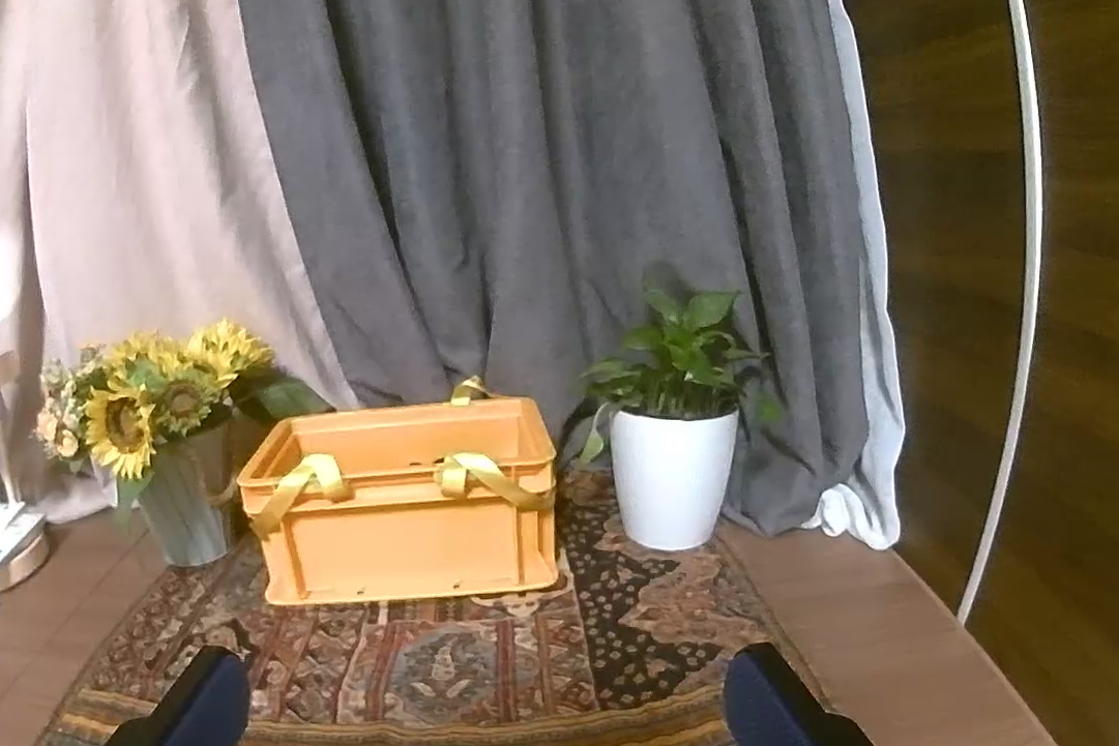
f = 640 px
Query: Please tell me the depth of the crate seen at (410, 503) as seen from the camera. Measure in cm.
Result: 57
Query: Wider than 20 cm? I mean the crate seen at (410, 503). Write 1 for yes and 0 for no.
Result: 1
